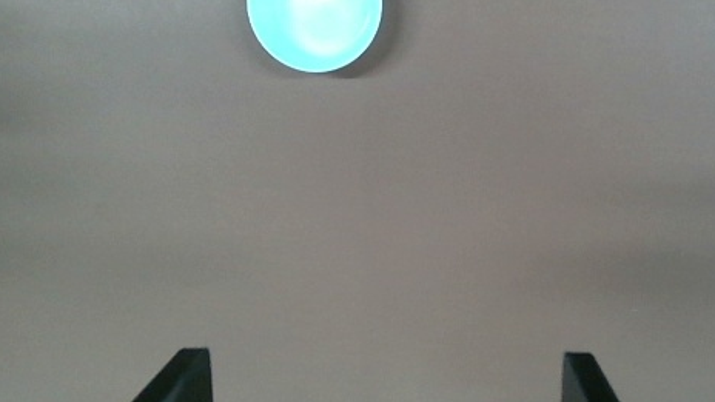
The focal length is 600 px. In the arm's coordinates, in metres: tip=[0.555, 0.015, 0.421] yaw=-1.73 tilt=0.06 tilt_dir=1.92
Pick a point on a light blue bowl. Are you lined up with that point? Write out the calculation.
Light blue bowl: pixel (316, 2)
Going straight down, the gripper lands at: (440, 146)
Gap right in the image ≈ -0.113 m
Gap up in the image ≈ 0.139 m
Image right, in the arm's axes = (cos(yaw), sin(yaw)) = (cos(-1.73), sin(-1.73)) = (-0.159, -0.987)
Image up, in the arm's axes = (-sin(yaw), cos(yaw)) = (0.987, -0.159)
Move = gap right · image right + gap up · image up = -0.113 · (-0.159, -0.987) + 0.139 · (0.987, -0.159) = (0.155, 0.089) m
Target = tip + move = (0.555, 0.015) + (0.155, 0.089) = (0.710, 0.104) m
Length of the move = √(0.155² + 0.089²) = 0.179 m
Lined up (within 0.02 m)? 0.179 ≥ 0.02, so no
